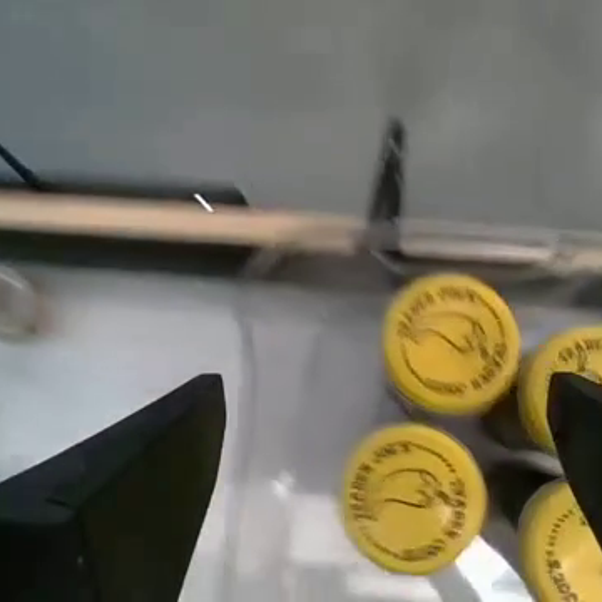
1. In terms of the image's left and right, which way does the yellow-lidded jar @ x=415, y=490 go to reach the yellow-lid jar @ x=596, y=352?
right
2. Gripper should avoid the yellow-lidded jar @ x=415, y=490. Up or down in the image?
up
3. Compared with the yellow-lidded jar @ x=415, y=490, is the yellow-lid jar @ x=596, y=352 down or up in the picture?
up
